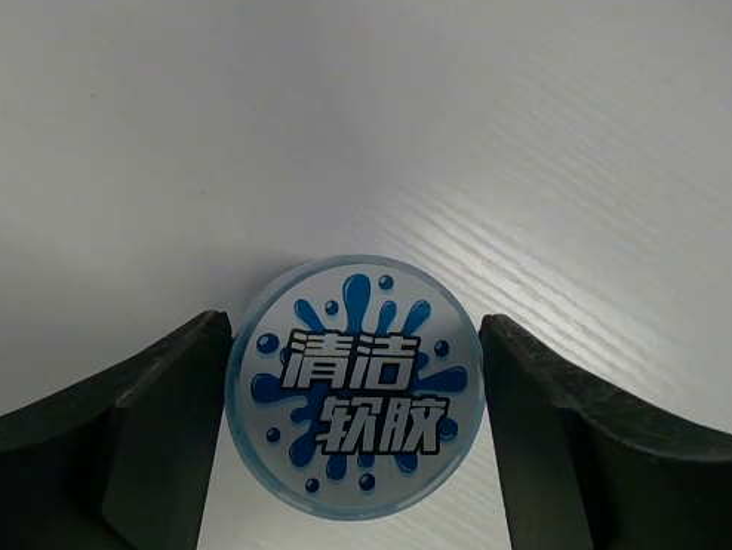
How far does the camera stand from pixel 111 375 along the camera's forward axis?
0.334 ft

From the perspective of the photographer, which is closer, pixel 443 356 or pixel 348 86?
pixel 443 356

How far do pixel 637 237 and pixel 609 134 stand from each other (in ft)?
0.14

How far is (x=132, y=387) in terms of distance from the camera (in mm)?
96

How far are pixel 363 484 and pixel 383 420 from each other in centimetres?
1.5

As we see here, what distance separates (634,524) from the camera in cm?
6.1

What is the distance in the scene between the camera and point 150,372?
0.10m

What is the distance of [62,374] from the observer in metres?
0.19

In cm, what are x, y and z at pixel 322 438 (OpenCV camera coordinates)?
(-1.0, 3.7, 13.2)

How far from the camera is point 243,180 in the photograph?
20.4 centimetres

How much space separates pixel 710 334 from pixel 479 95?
0.14 meters

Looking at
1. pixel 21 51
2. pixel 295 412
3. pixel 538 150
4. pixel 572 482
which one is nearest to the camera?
pixel 572 482

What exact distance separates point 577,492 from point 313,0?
19.3 centimetres

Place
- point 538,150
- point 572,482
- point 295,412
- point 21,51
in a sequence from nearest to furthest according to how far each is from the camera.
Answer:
1. point 572,482
2. point 295,412
3. point 21,51
4. point 538,150

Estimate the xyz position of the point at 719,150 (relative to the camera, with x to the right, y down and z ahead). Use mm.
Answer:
(150, -53, 240)

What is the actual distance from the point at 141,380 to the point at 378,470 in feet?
0.20

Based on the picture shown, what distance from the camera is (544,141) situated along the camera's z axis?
22.6 centimetres

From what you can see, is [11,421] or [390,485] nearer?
[11,421]

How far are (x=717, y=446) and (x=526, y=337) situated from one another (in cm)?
6.0

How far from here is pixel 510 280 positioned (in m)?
0.22

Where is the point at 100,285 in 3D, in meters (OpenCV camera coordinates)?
(-0.089, 0.003, 0.195)

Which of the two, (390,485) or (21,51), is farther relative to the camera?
(21,51)

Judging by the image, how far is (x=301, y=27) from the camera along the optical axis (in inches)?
8.26
